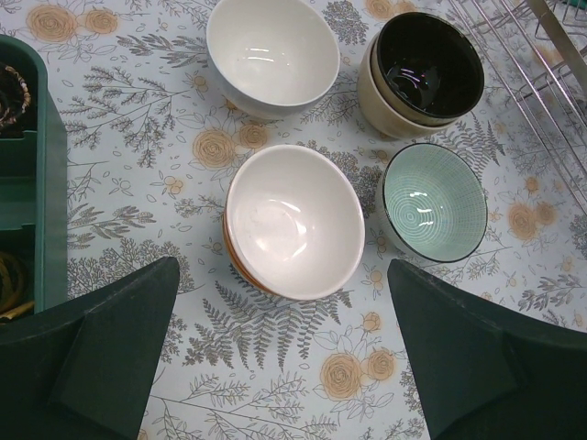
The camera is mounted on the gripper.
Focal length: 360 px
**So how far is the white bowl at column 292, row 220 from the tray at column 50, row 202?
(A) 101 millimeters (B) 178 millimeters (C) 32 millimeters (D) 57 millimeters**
B

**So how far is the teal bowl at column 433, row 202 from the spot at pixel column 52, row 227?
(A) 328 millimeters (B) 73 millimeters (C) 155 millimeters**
A

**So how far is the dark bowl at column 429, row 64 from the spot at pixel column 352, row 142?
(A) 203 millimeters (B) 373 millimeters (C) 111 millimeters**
C

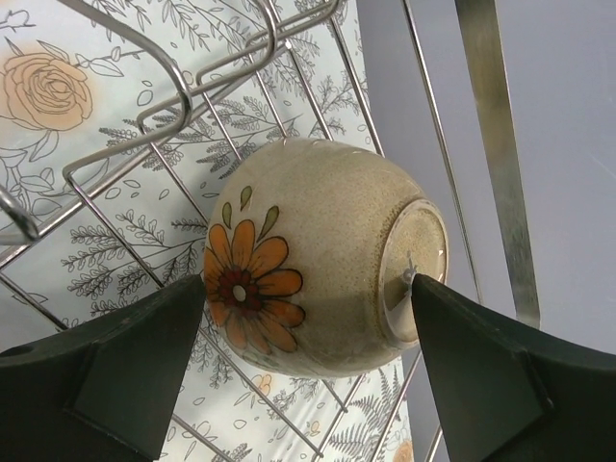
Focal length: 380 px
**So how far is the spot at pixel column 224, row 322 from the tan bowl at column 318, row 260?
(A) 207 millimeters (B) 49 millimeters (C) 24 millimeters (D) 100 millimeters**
B

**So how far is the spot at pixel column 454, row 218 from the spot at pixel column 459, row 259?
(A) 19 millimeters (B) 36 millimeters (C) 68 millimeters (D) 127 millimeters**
B

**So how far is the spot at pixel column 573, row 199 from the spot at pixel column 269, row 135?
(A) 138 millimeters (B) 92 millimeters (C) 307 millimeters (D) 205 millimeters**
D

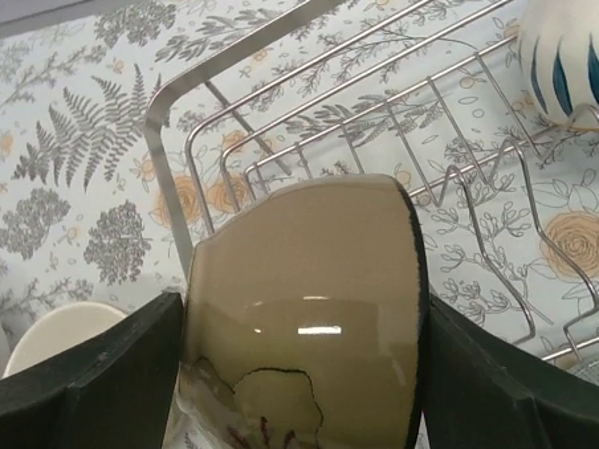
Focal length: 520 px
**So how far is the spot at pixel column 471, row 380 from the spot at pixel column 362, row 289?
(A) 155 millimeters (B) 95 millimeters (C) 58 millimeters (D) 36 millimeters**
D

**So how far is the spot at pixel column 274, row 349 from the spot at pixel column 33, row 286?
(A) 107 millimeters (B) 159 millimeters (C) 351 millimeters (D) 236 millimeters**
C

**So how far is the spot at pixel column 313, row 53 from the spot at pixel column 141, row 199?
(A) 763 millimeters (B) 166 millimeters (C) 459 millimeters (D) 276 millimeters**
B

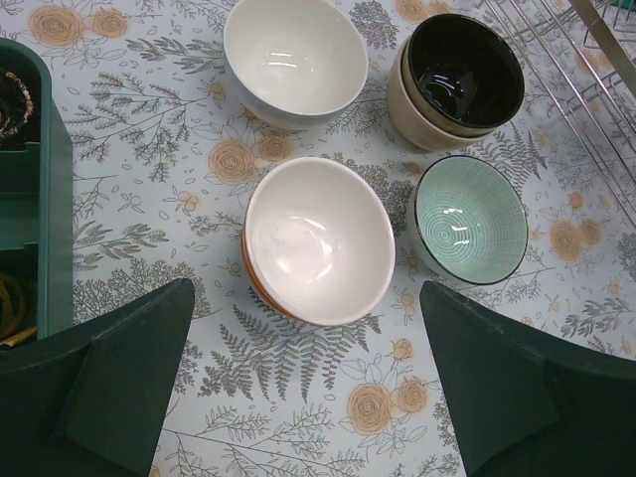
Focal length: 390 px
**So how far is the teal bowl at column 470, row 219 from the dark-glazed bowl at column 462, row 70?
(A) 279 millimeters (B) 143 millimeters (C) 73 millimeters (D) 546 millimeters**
B

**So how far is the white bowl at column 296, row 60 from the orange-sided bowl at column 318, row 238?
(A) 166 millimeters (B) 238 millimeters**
A

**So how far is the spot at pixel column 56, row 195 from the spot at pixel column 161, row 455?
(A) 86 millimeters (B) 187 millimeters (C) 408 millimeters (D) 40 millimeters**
B

